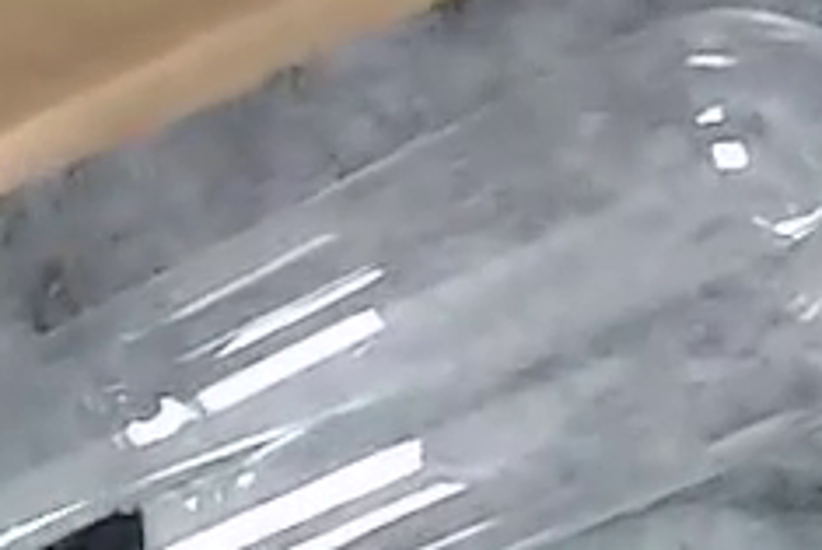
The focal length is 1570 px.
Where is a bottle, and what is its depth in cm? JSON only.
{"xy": [648, 267], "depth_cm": 17.8}
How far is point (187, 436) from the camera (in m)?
0.194
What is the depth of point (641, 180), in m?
0.176
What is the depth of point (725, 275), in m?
0.177
